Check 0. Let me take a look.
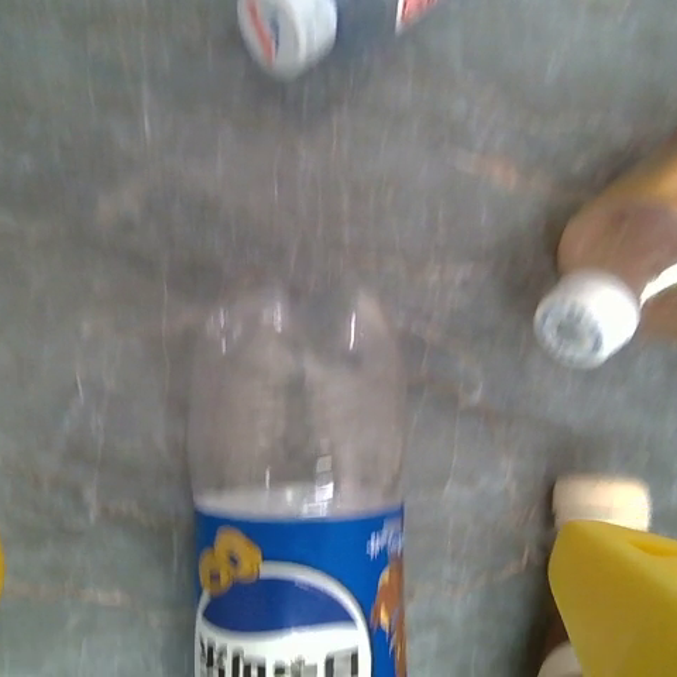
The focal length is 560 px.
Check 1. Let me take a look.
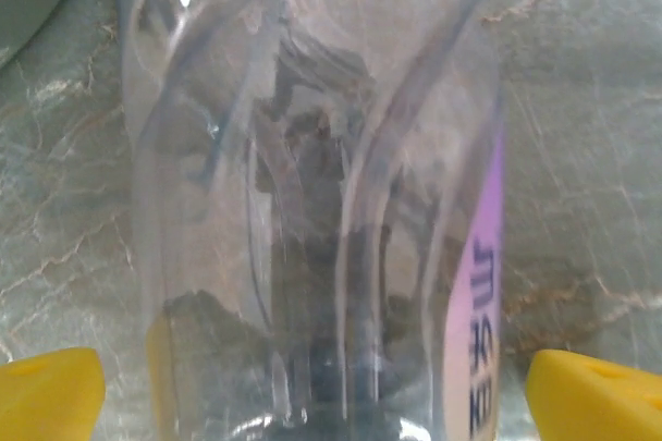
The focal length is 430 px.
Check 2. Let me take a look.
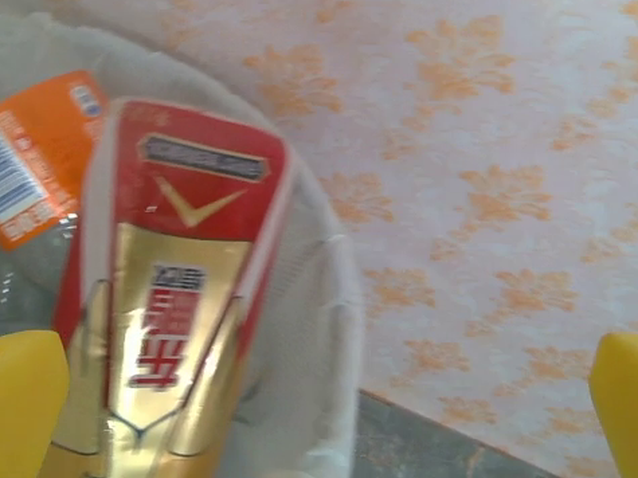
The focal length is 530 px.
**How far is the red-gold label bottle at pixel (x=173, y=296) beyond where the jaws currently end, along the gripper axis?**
around 4.8 cm

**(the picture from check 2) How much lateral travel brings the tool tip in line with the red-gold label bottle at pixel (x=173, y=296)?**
left: 4.4 cm

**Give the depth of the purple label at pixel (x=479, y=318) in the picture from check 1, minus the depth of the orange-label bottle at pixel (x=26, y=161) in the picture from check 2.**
-9.7 cm

